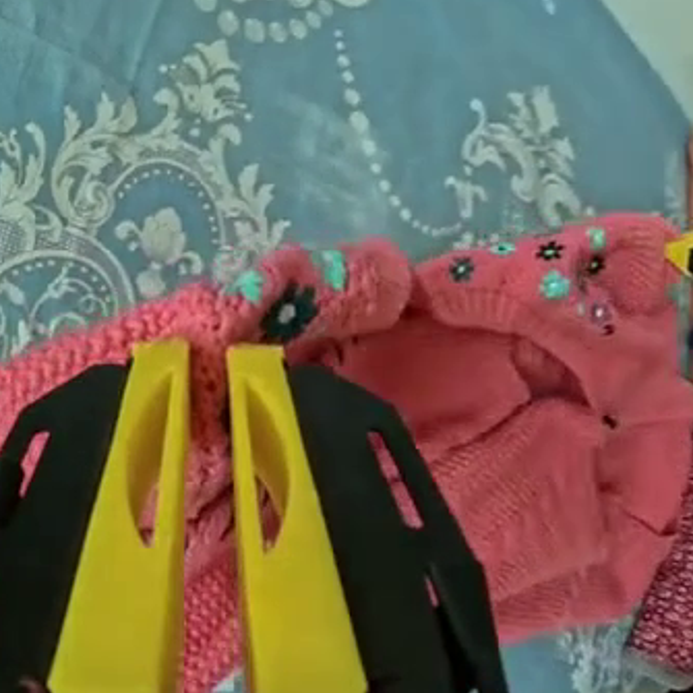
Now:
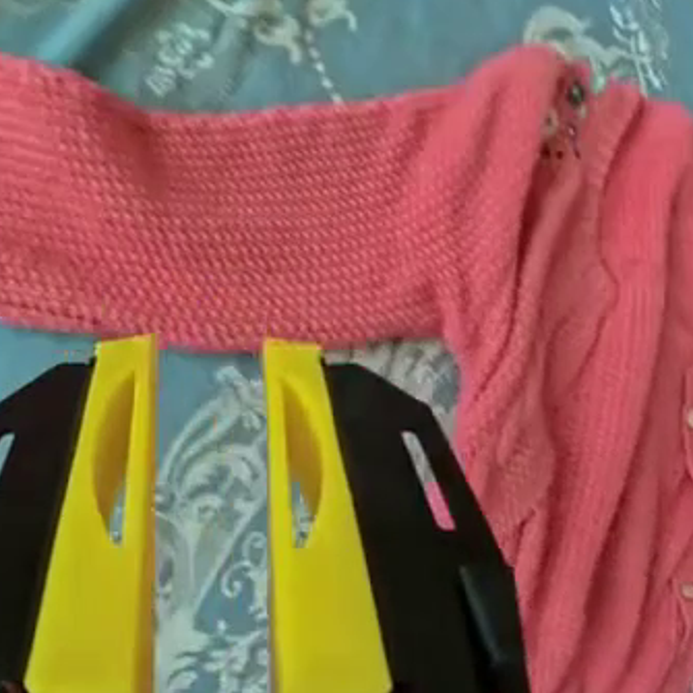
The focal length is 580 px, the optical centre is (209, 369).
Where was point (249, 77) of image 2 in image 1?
out of view
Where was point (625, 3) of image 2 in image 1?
out of view
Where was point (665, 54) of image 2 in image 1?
out of view
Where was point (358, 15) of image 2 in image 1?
out of view
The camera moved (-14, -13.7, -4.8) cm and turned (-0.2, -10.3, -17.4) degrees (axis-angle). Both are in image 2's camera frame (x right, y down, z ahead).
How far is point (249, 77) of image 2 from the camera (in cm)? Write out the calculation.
In image 1: out of view, so can't triangulate
Depth by eye: about 37.3 cm
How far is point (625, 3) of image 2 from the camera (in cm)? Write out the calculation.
In image 1: out of view, so can't triangulate
Depth by eye: about 44.0 cm
